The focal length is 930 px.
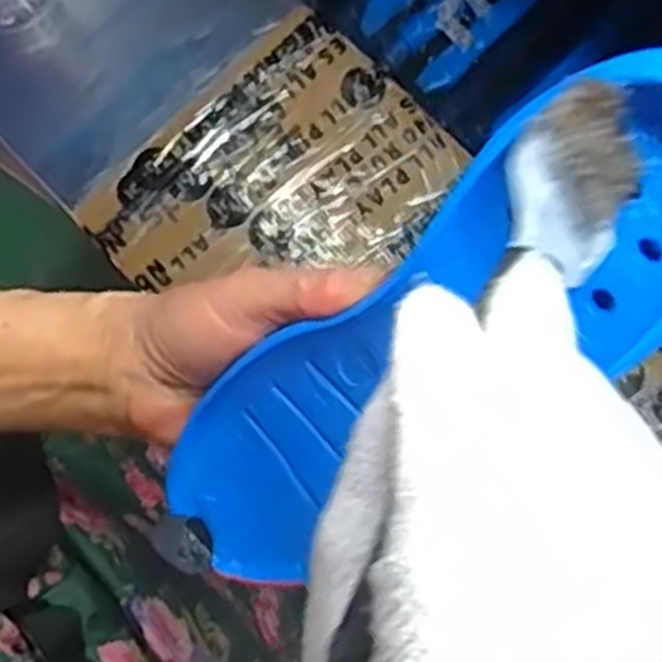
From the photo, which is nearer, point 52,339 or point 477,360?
point 477,360

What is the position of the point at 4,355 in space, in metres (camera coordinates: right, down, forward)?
(-0.122, 0.009, 0.353)

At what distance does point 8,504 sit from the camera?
0.418 metres

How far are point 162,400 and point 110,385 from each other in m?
0.021

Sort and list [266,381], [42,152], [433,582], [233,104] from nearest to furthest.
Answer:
[433,582]
[266,381]
[233,104]
[42,152]

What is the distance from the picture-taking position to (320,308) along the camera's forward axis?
0.297 m

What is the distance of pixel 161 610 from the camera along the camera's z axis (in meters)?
0.418

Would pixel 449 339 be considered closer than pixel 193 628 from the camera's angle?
Yes

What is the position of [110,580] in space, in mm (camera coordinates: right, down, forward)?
(-93, 105, 403)

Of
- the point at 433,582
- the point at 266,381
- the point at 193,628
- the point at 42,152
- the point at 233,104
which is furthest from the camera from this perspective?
the point at 42,152

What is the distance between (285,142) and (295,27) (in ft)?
0.300

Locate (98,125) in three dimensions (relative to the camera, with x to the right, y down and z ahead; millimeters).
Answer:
(-243, -214, 969)

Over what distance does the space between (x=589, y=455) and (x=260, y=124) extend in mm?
524

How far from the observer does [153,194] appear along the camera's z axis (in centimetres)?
69.0

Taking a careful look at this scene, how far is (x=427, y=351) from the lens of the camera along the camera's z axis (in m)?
0.216

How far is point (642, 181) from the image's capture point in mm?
253

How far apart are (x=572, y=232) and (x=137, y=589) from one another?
0.258 meters

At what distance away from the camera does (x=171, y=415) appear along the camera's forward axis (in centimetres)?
34.7

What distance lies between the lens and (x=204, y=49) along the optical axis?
0.708 metres

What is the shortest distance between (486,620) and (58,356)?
0.216 meters

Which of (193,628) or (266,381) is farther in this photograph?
(193,628)

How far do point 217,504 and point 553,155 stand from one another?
0.178m

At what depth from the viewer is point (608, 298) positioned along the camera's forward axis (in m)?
0.266
